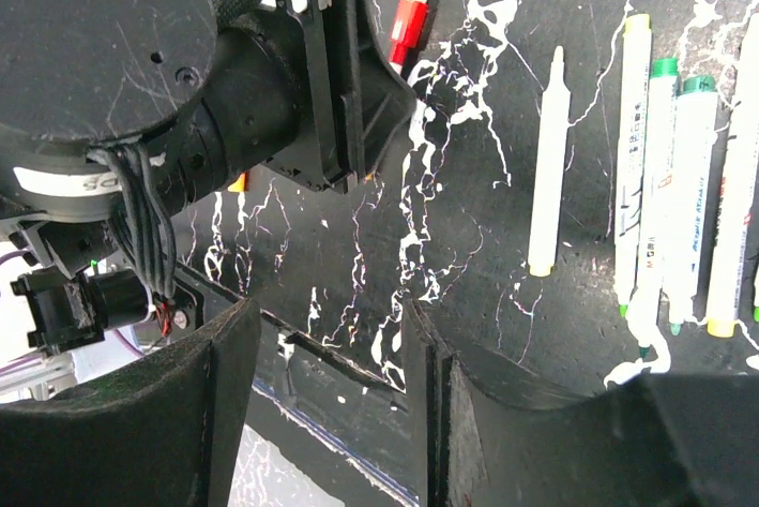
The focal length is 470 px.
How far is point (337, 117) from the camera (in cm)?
20.2
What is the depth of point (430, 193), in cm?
28.3
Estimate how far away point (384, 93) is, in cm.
24.1
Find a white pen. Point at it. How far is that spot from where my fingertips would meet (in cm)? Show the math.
Where the fingertips would meet: pixel (329, 308), depth ≈ 14.9 cm
White pen: pixel (553, 105), depth ≈ 22.5 cm
Ahead = object depth − fingertip depth = 22.5 − 14.9 = 7.6 cm
Right of the fingertips ≈ 10.5 cm
Down from the fingertips ≈ -9.0 cm
Distance = √(ahead² + right² + down²) = √(7.6² + 10.5² + (-9.0)²) = 15.8 cm
